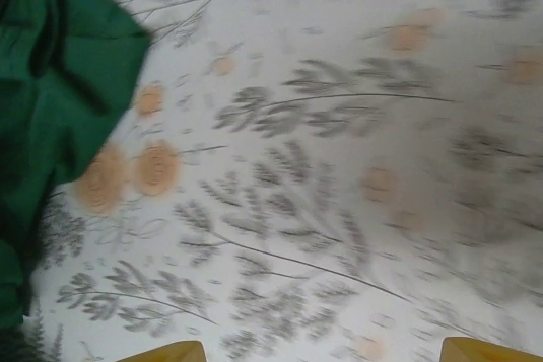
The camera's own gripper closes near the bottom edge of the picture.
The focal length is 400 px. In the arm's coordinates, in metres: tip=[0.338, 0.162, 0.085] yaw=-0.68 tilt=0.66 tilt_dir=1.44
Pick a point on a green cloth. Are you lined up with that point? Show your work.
Green cloth: pixel (68, 52)
Spot straight below the gripper: (388, 312)
Gap right in the image ≈ -0.174 m
Gap up in the image ≈ 0.140 m
Image right, in the arm's axes = (cos(yaw), sin(yaw)) = (cos(-0.68), sin(-0.68)) = (0.778, -0.629)
Image up, in the arm's axes = (-sin(yaw), cos(yaw)) = (0.629, 0.778)
Move = gap right × image right + gap up × image up = -0.174 × (0.778, -0.629) + 0.140 × (0.629, 0.778) = (-0.047, 0.218) m
New position = tip + move = (0.338, 0.162) + (-0.047, 0.218) = (0.291, 0.380) m
Length of the move = √((-0.047)² + 0.218²) = 0.223 m
Lined up (within 0.02 m)? 0.223 ≥ 0.02, so no
